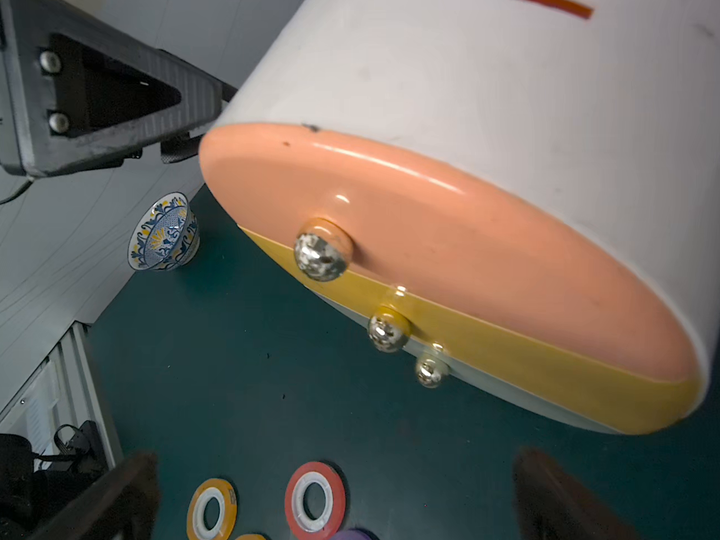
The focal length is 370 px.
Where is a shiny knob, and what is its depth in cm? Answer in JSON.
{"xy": [320, 248], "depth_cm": 11.1}
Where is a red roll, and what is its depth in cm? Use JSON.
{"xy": [316, 530], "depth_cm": 30.0}
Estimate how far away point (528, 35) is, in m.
0.084
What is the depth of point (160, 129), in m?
0.162
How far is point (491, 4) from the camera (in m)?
0.089
